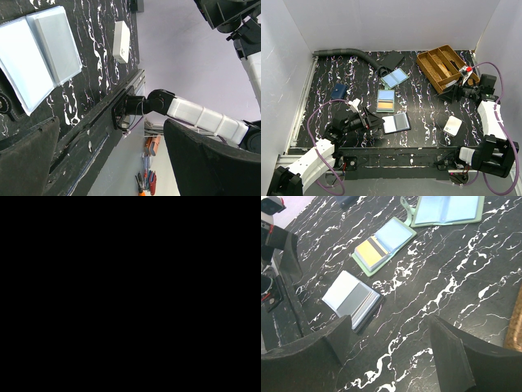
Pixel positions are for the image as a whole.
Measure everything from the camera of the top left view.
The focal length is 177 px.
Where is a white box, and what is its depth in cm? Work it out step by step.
Location: (122, 36)
Opposite edges: (119, 63), (123, 21)
Span in pixels = √((123 - 119)² + (63 - 21)²) = 42 px
Real span ≈ 11.4 cm
Depth = focal length · real span / span in pixels = 177 · 11.4 / 42 = 48.0 cm
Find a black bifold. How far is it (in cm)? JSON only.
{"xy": [31, 53], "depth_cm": 20.6}
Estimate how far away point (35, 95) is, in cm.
21.2
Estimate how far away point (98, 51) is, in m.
0.40
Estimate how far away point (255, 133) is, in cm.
41.4
